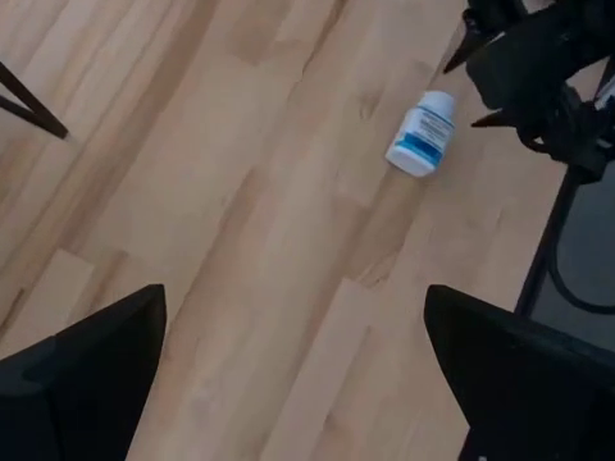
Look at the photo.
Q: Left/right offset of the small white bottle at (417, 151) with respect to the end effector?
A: right: 14.4 centimetres
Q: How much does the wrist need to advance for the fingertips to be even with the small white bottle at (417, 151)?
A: about 32.9 centimetres
